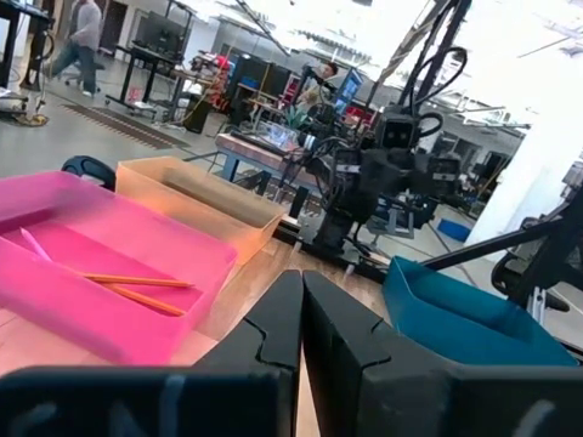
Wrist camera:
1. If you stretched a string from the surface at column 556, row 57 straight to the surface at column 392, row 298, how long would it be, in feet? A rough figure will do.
15
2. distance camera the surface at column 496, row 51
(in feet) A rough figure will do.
14
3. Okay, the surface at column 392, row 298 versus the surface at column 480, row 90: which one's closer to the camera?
surface at column 392, row 298
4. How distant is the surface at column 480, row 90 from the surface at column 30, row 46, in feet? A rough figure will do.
15
